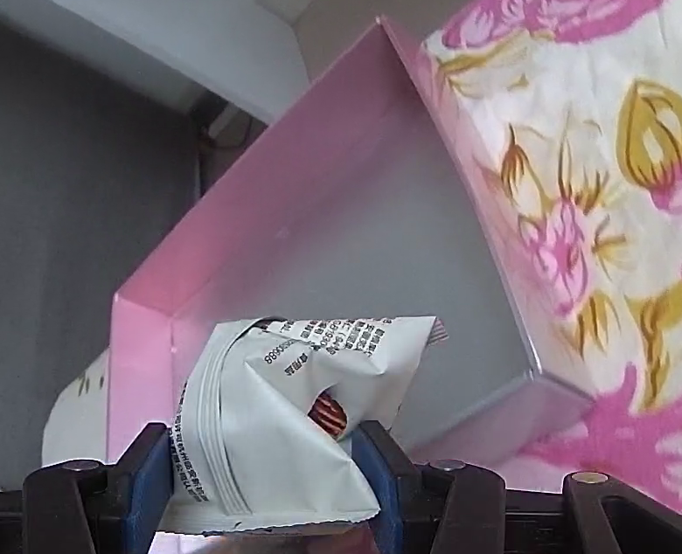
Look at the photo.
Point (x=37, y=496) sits 8.1 cm from the camera.
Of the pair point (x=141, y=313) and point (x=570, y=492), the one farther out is point (x=141, y=313).
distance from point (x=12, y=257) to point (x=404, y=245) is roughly 61.2 cm
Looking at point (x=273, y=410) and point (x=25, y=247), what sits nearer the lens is point (x=273, y=410).
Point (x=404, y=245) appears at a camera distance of 29.9 cm.
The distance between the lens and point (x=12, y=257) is 73.3 cm.
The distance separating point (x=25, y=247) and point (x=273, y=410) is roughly 74.4 cm.
